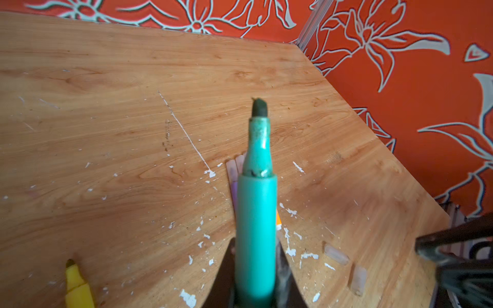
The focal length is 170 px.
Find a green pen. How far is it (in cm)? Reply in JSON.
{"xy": [257, 180], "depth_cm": 5.7}
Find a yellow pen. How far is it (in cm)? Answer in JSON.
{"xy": [77, 297], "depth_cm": 14.7}
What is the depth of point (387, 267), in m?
0.299
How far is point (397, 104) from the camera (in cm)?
55.6
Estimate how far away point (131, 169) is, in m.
0.226
